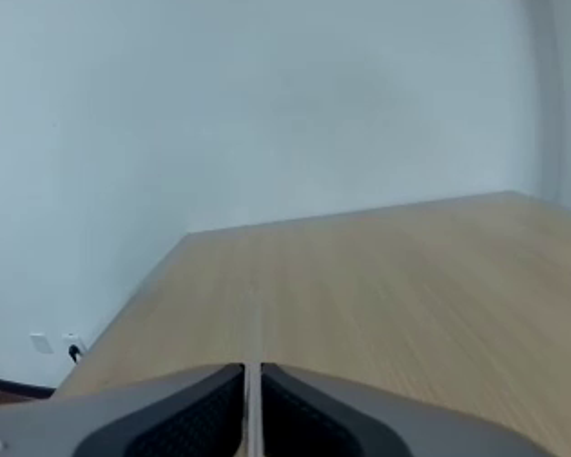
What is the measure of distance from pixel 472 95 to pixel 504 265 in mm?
509

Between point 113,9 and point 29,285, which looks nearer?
point 113,9

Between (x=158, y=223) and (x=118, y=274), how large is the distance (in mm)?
210

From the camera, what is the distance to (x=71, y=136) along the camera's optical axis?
1.873 ft

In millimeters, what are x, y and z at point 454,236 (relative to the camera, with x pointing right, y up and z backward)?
(329, -15, -500)

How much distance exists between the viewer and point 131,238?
0.666 meters

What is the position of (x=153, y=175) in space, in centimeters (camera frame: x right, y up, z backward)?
(-32.7, 13.6, -62.6)

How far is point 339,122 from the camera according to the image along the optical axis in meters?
0.634

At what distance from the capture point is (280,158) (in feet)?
2.120

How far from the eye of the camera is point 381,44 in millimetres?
586

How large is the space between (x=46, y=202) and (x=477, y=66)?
1.262m

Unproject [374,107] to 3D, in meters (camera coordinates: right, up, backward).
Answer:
(0.219, 0.291, -0.631)

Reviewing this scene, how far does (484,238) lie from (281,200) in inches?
17.71

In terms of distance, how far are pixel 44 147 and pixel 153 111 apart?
34.4cm

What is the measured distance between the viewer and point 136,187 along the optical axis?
630mm

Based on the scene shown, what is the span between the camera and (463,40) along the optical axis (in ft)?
1.955

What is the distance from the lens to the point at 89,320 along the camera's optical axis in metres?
0.727

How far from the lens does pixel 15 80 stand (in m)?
0.497

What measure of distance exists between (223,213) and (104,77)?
465mm

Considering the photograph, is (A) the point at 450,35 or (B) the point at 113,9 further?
(A) the point at 450,35
